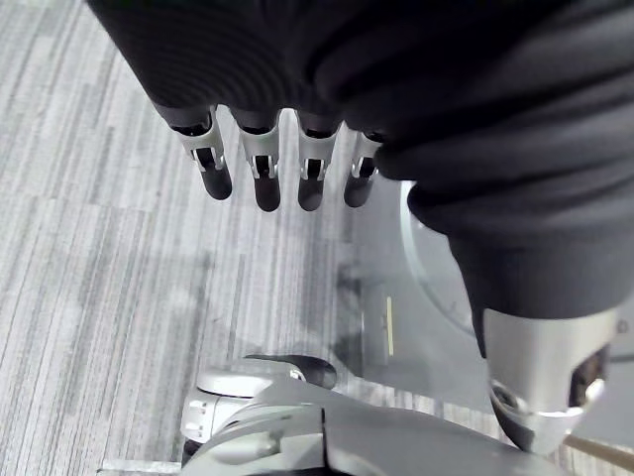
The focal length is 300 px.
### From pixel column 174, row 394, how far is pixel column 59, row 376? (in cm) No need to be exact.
19 cm

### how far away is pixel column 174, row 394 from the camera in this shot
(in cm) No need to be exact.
53 cm

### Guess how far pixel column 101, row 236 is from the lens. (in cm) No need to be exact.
58 cm

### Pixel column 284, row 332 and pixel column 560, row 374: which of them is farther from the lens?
pixel column 284, row 332

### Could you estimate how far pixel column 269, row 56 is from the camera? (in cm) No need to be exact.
7 cm

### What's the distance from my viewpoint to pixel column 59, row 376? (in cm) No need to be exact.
51 cm

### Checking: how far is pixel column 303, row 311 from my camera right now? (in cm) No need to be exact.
61 cm

